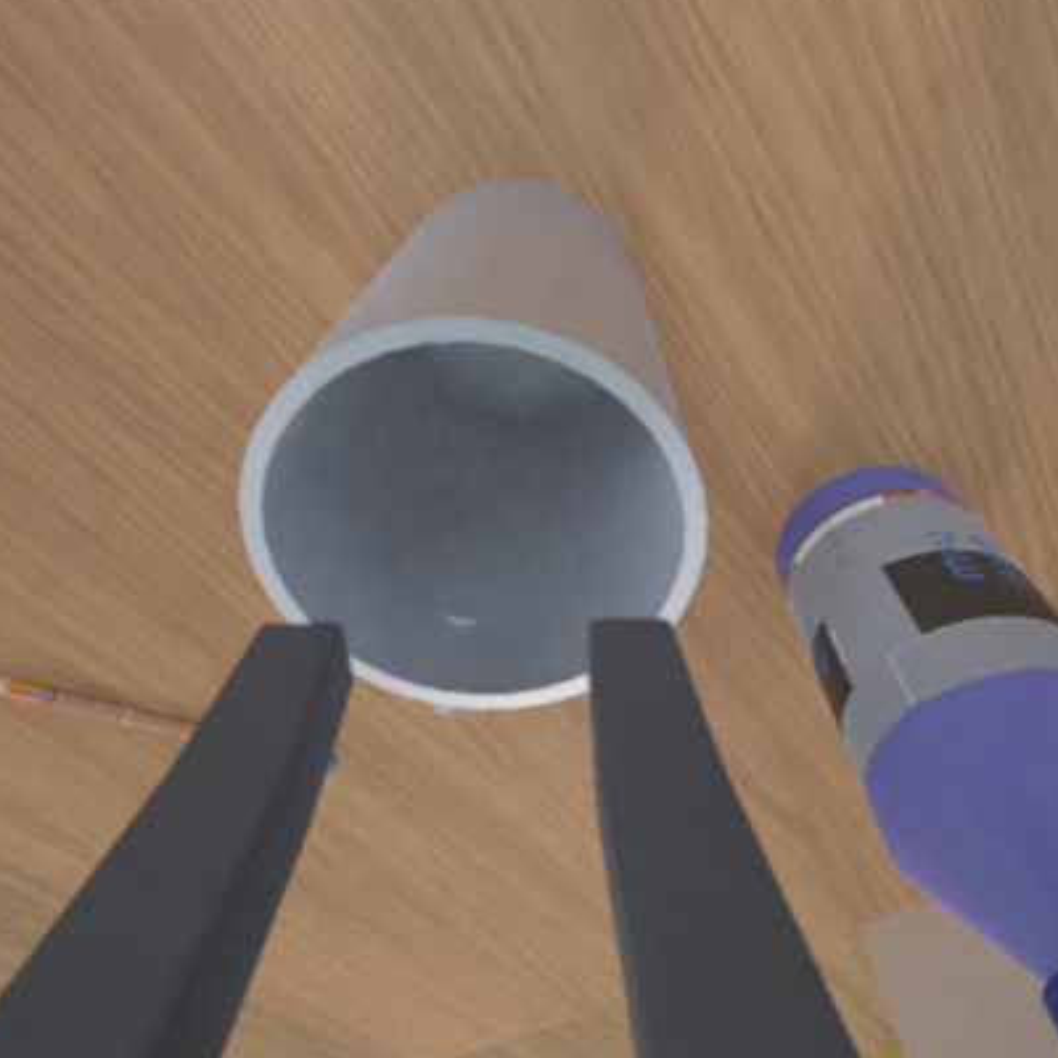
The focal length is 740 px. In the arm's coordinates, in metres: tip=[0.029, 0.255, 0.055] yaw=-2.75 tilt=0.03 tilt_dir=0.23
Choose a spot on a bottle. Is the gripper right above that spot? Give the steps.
Bottle: at (1019, 781)
Where the gripper would land: (524, 310)
Error right in the image ≈ 0.098 m
Error up in the image ≈ -0.058 m
Image right, in the arm's axes = (cos(yaw), sin(yaw)) = (cos(-2.75), sin(-2.75)) = (-0.924, -0.382)
Image up, in the arm's axes = (-sin(yaw), cos(yaw)) = (0.382, -0.924)
Move = error right · image right + error up · image up = 0.098 · (-0.924, -0.382) + (-0.058) · (0.382, -0.924) = (-0.113, 0.016) m
Goal = tip + move = (0.029, 0.255) + (-0.113, 0.016) = (-0.084, 0.271) m
Length of the move = √((-0.113)² + 0.016²) = 0.114 m
Lined up (within 0.02 m)? 0.114 ≥ 0.02, so no
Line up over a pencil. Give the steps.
Pencil: at (91, 707)
Where the gripper would land: (524, 310)
Error right in the image ≈ -0.171 m
Error up in the image ≈ -0.152 m
Image right, in the arm's axes = (cos(yaw), sin(yaw)) = (cos(-2.75), sin(-2.75)) = (-0.924, -0.382)
Image up, in the arm's axes = (-sin(yaw), cos(yaw)) = (0.382, -0.924)
Move = error right · image right + error up · image up = -0.171 · (-0.924, -0.382) + (-0.152) · (0.382, -0.924) = (0.100, 0.206) m
Goal = tip + move = (0.029, 0.255) + (0.100, 0.206) = (0.129, 0.461) m
Length of the move = √(0.100² + 0.206²) = 0.229 m
Lined up to begin with (within 0.02 m)? 0.229 ≥ 0.02, so no
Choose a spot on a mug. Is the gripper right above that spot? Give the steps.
Mug: at (480, 458)
Where the gripper would land: (524, 310)
Error right in the image ≈ -0.012 m
Error up in the image ≈ -0.032 m
Image right, in the arm's axes = (cos(yaw), sin(yaw)) = (cos(-2.75), sin(-2.75)) = (-0.924, -0.382)
Image up, in the arm's axes = (-sin(yaw), cos(yaw)) = (0.382, -0.924)
Move = error right · image right + error up · image up = -0.012 · (-0.924, -0.382) + (-0.032) · (0.382, -0.924) = (-0.001, 0.034) m
Goal = tip + move = (0.029, 0.255) + (-0.001, 0.034) = (0.028, 0.289) m
Length of the move = √((-0.001)² + 0.034²) = 0.034 m
Lined up (within 0.02 m)? 0.034 ≥ 0.02, so no
